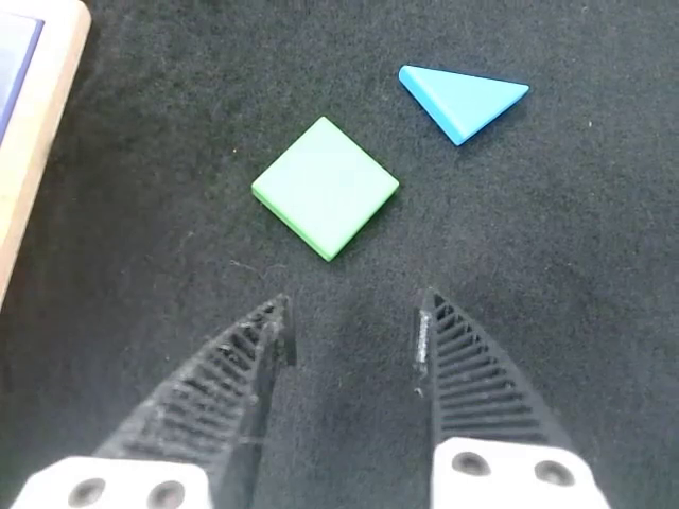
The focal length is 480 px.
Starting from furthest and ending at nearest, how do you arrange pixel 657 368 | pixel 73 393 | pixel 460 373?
pixel 657 368 → pixel 73 393 → pixel 460 373

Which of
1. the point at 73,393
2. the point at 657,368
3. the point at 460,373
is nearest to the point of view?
the point at 460,373

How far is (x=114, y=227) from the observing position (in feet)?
0.514

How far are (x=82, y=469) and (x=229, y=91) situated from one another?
13.1 cm

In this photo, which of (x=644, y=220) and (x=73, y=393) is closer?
(x=73, y=393)

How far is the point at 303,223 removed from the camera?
0.509ft

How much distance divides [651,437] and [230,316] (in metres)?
0.148

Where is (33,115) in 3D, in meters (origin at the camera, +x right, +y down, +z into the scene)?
(-0.098, -0.043, 0.158)

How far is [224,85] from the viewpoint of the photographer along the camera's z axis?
170 millimetres

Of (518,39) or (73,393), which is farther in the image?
(518,39)

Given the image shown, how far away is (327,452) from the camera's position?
5.93 inches

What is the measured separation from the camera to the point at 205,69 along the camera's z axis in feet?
0.560

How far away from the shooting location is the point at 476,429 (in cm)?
8.8

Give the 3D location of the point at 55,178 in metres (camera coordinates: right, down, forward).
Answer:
(-0.090, -0.022, 0.158)

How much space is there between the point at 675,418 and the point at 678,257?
5.7cm

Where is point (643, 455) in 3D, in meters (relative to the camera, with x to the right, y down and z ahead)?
(0.104, 0.070, 0.162)

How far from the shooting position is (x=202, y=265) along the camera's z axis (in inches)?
6.20

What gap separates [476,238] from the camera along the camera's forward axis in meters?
0.170

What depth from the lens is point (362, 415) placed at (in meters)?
0.154

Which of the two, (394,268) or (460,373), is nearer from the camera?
(460,373)

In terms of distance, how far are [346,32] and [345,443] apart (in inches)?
5.68

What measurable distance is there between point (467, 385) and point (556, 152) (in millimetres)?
119

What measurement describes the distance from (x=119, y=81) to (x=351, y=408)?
0.443 ft
